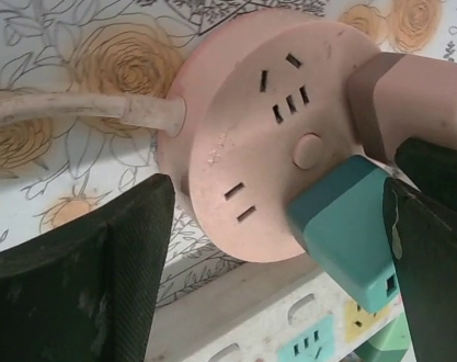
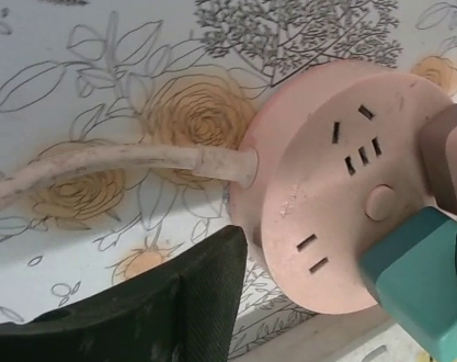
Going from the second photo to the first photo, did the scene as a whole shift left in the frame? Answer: yes
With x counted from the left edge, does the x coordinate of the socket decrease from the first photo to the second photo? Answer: no
